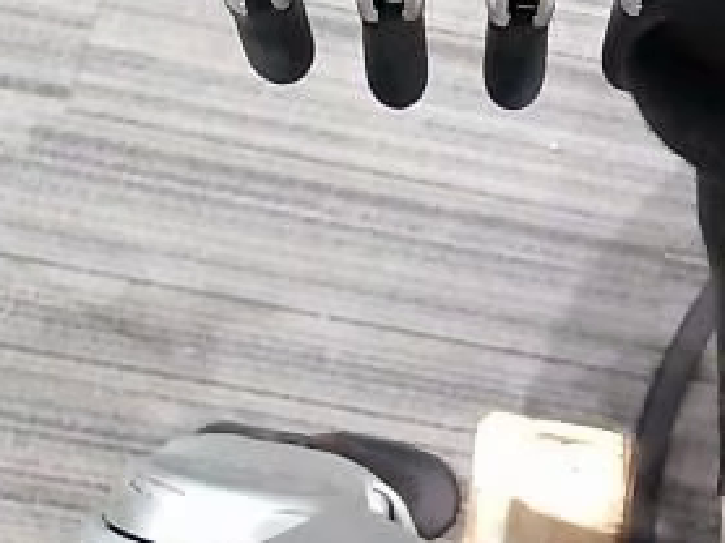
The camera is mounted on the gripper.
[request] The surface at x=689, y=489 from the surface at x=598, y=345, distance?
[reply] 12.0 cm
[request] What's the z-distance of the surface at x=384, y=45 from the camera?
[reply] 18.9 cm
[request] Assess if the surface at x=27, y=105 is at a larger distance from the camera than the surface at x=689, y=489.
[reply] yes
[request] Estimate how far from the lens the surface at x=384, y=434 is.
[reply] 56.3 cm
[request] Judge whether the surface at x=598, y=345 lies more than 110 cm away from the camera.
[reply] no
[request] At what distance from the camera does the surface at x=118, y=233 appear?
[reply] 61.5 cm
[request] How far from the camera would you say the surface at x=212, y=387 is?
[reply] 58.3 cm
